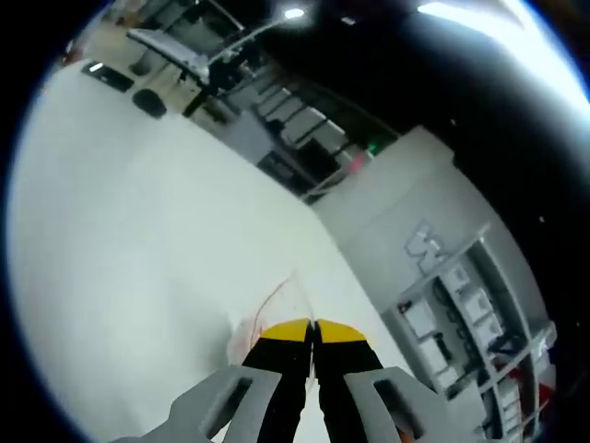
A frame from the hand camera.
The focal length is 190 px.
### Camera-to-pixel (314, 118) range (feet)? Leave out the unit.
12.0

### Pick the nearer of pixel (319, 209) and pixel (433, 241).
pixel (433, 241)

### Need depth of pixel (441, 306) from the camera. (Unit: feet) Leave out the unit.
6.3

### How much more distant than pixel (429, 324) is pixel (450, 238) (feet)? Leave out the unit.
1.5

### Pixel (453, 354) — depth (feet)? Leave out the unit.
5.3

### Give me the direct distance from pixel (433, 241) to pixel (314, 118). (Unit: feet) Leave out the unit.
10.7

